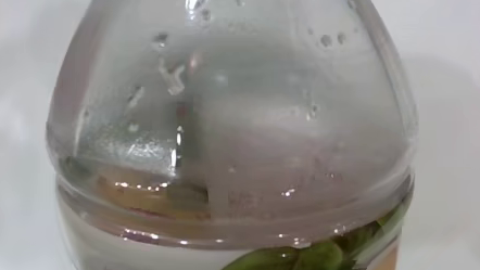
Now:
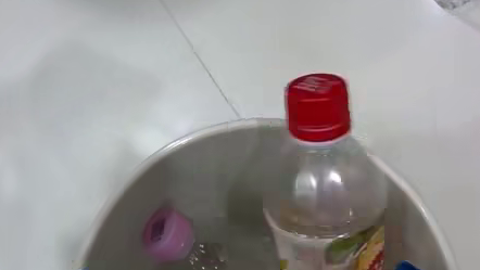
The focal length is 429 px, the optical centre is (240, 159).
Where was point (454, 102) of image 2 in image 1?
[428, 25]
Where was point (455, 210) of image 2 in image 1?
[428, 126]
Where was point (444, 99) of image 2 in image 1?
[419, 22]
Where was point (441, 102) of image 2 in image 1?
[415, 26]
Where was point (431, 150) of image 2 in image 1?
[406, 71]
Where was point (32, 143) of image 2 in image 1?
[32, 90]
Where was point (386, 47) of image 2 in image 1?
out of view
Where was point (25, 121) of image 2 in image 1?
[25, 71]
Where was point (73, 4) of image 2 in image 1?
out of view
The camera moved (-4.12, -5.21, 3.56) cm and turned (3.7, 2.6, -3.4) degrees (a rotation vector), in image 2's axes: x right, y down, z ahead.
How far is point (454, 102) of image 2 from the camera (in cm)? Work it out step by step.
Match in image 1: (428, 25)
Lens distortion: small
With the camera's turn undone = (428, 25) rotated by (-3.7, -2.6, 3.4) degrees = (409, 67)
Shift in x = 409 - 454 = -45 px
Pixels from centre = 409 - 240 = 169 px
Depth = (focal length * move right - pixels from centre * move ahead) / shift = (429 * (-4.12) - 169 * 3.56) / (-45) = (-1767.48 - 601.64) / (-45) = -2369.12 / (-45) = 52.6 cm
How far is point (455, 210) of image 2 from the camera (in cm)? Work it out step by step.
Match in image 1: (428, 126)
Lens distortion: small
With the camera's turn undone = (428, 126) rotated by (-3.7, -2.6, 3.4) degrees = (406, 165)
Shift in x = 406 - 455 = -49 px
Pixels from centre = 406 - 240 = 166 px
Depth = (focal length * move right - pixels from centre * move ahead) / shift = (429 * (-4.12) - 166 * 3.56) / (-49) = (-1767.48 - 590.96) / (-49) = -2358.44 / (-49) = 48.1 cm
